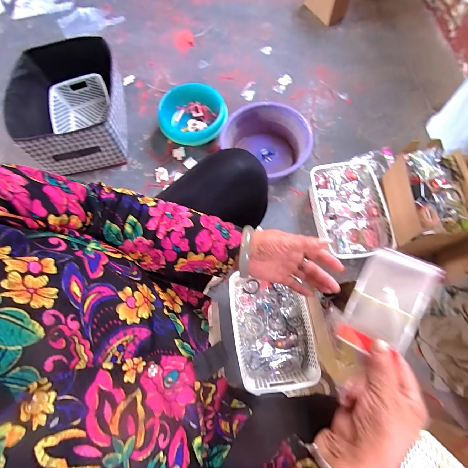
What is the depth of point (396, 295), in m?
0.285
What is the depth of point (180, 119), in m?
0.895
